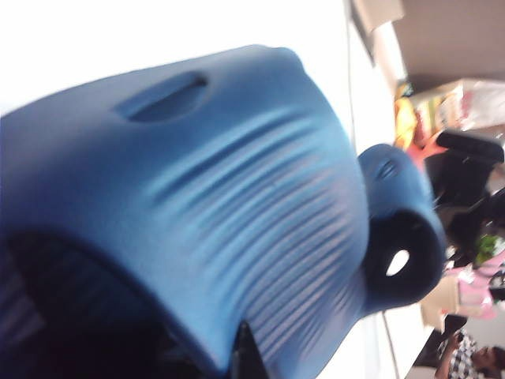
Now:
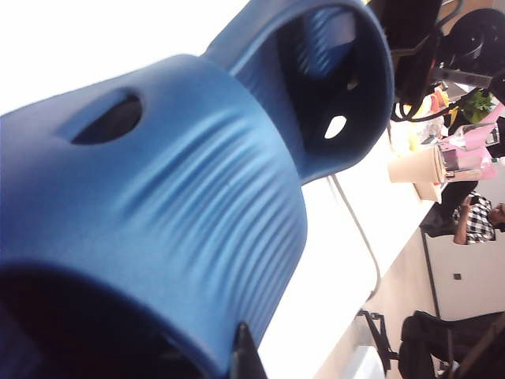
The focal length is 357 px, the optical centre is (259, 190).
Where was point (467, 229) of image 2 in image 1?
[450, 367]
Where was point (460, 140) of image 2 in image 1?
[469, 276]
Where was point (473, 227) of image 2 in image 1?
[456, 367]
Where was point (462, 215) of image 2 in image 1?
[447, 350]
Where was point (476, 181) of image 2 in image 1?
[466, 319]
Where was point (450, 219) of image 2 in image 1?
[435, 352]
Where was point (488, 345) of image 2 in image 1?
out of view
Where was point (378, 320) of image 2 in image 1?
out of view
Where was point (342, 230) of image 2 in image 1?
[373, 339]
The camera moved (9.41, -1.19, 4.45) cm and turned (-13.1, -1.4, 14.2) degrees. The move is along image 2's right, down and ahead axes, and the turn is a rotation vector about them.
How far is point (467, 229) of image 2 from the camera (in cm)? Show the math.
Match in image 1: (450, 367)
Lens distortion: small
With the camera's turn undone = (450, 367) rotated by (13.1, 1.4, -14.2) degrees = (474, 228)
Disparity in x = 474 - 467 = 7 px, too small to triangulate
Estimated depth: about 303.3 cm
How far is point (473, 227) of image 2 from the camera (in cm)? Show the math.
Match in image 1: (456, 367)
Lens distortion: small
With the camera's turn undone = (456, 367) rotated by (13.1, 1.4, -14.2) degrees = (480, 227)
Disparity in x = 480 - 473 = 7 px, too small to triangulate
Estimated depth: about 303.5 cm
